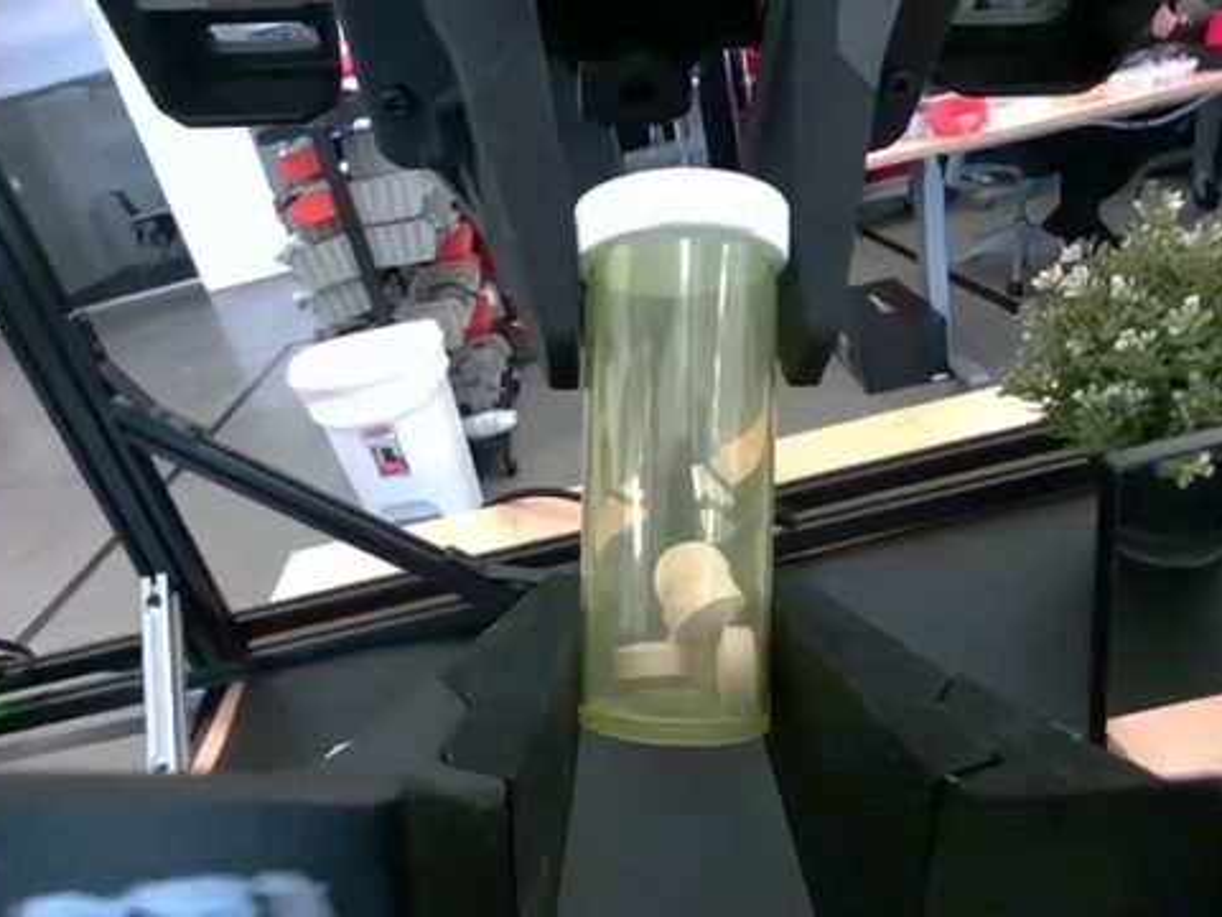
Q1. Would a rightward swipe starting at the plant near x=1207, y=327, as seen by the camera, head toward the yellow-green medicine bottle near x=683, y=227?
Options: no | yes
A1. no

Q2. If the yellow-green medicine bottle near x=683, y=227 and the plant near x=1207, y=327 were slid sideways until both sat on one line of sight from the camera, which would be hidden behind the other, the plant near x=1207, y=327 or the yellow-green medicine bottle near x=683, y=227?
Options: the plant | the yellow-green medicine bottle
A2. the plant

Q3. With +z pointing forward from the camera, does the plant near x=1207, y=327 have the greater z coordinate compared with the yellow-green medicine bottle near x=683, y=227?
Options: yes | no
A3. yes

Q4. Looking from the camera, should the label 'the yellow-green medicine bottle near x=683, y=227 is on the right of the plant near x=1207, y=327' be rejected?
Options: yes | no
A4. yes

